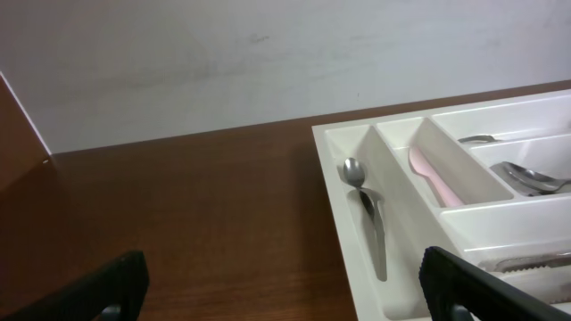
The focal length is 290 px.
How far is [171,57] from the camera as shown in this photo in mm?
551

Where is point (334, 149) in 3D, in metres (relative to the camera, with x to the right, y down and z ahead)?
(0.074, -0.019, 0.454)

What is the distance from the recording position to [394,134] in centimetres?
44.7

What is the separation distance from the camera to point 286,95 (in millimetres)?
594

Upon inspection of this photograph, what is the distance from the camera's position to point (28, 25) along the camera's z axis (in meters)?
0.520

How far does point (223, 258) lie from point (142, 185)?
236 mm

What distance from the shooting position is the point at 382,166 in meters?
0.393

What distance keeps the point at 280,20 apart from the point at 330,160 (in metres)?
0.306

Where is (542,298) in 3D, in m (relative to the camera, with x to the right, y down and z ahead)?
(0.209, 0.112, 0.234)

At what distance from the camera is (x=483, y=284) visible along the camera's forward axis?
0.067 m

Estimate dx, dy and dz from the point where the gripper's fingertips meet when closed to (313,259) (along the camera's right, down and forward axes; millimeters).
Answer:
(29, 69, 208)

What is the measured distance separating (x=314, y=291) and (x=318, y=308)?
0.67 inches

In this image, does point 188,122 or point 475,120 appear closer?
point 475,120

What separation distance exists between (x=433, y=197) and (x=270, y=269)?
0.216 meters

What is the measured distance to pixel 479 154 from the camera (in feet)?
1.161

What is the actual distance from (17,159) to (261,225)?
0.552 meters

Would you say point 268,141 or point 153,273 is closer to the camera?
point 153,273

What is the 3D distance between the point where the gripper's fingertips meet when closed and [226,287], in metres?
0.222

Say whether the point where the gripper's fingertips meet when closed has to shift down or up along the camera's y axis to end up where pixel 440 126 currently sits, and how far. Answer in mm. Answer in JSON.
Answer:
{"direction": "up", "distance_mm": 83}

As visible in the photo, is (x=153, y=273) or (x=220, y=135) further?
(x=220, y=135)

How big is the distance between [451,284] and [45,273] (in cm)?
43.2

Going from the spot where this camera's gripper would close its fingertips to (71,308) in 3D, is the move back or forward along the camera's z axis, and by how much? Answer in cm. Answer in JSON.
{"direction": "back", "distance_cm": 3.2}

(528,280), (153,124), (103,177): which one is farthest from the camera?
(153,124)

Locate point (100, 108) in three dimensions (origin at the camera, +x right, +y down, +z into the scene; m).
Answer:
(-0.384, -0.109, 0.593)

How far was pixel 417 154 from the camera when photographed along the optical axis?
1.421 feet

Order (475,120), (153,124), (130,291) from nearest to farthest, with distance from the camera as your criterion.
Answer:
(130,291) → (475,120) → (153,124)

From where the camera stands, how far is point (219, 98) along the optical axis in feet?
1.942
